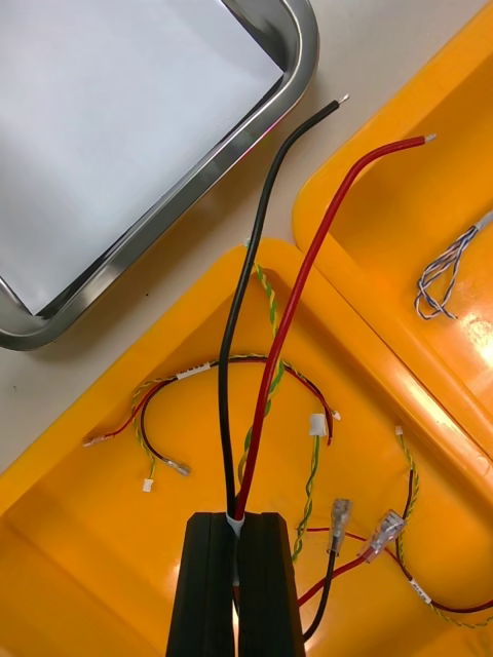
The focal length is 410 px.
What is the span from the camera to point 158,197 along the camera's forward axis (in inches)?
9.74

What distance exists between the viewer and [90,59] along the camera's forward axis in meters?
0.234

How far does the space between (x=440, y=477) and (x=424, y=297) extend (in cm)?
13.0

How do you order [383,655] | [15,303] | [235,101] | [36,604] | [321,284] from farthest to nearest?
1. [383,655]
2. [36,604]
3. [15,303]
4. [235,101]
5. [321,284]

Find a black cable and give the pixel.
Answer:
(250, 258)

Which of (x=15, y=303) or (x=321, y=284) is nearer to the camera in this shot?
(x=321, y=284)

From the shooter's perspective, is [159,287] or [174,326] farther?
[159,287]

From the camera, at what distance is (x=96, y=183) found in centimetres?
24.8

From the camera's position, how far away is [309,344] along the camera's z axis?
0.873ft

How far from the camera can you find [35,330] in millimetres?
245

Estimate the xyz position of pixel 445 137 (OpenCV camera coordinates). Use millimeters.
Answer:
(123, -114, 239)

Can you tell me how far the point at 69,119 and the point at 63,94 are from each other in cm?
1.4

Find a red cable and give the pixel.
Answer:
[308, 266]

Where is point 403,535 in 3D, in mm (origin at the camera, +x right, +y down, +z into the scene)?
(121, 151, 293)

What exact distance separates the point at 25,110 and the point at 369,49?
20.6 centimetres

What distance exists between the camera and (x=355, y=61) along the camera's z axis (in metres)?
0.234

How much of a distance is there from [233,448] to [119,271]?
0.143m

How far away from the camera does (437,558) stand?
0.296 metres

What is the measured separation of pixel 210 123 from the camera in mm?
238
